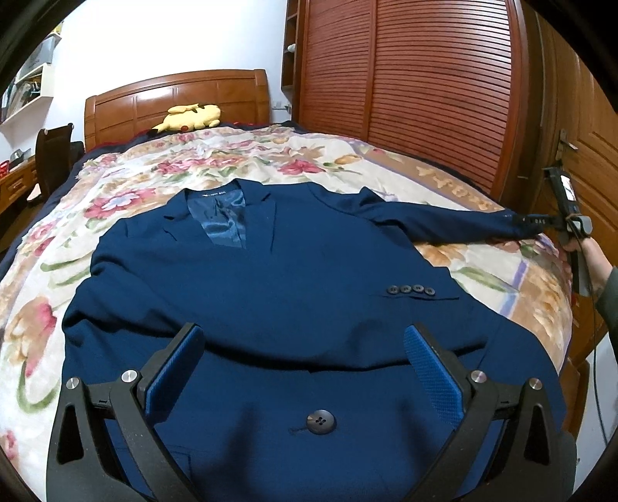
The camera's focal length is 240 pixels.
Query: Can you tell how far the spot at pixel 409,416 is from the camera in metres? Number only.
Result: 0.130
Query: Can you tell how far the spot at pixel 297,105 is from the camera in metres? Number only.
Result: 1.379
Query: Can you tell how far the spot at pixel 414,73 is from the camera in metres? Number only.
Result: 0.639
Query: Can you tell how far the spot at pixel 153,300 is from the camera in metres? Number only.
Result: 0.189
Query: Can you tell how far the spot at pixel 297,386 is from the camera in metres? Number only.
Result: 0.156
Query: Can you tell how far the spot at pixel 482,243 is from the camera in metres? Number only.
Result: 0.354
